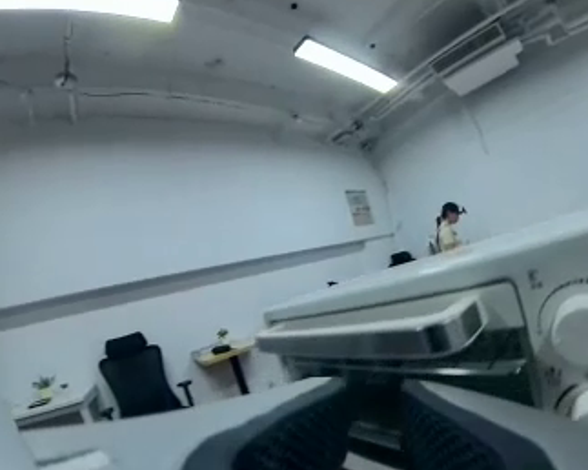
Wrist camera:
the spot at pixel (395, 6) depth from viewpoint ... 2.23 metres
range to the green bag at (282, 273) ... Green bag not visible
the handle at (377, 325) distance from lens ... 0.17 metres
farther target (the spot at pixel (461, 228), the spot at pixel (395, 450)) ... The spot at pixel (461, 228)
